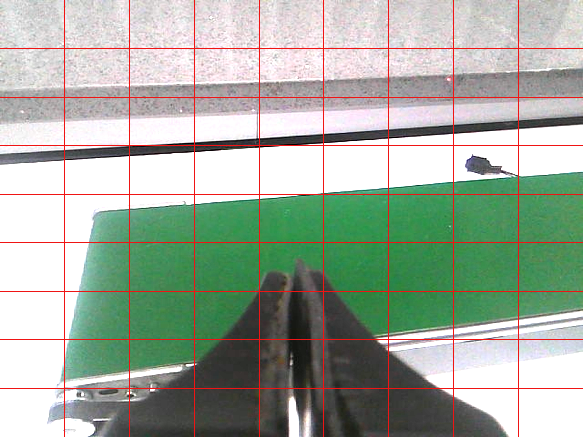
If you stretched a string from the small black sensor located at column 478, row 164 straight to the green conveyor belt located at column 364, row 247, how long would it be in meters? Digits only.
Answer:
0.271
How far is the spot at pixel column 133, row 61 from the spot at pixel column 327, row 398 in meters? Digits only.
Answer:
0.539
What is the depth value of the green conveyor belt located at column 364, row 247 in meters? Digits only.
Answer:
0.368
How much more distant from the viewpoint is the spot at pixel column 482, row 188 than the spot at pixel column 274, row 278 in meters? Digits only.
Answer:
0.317
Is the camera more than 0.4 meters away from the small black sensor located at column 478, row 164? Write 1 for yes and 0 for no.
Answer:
1
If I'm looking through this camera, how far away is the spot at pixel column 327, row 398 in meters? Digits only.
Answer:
0.068
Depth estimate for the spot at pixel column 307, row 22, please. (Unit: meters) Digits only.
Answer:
0.646
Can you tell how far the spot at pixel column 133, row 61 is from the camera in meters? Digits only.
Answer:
0.533
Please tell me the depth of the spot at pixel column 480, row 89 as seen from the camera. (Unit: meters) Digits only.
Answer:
0.580
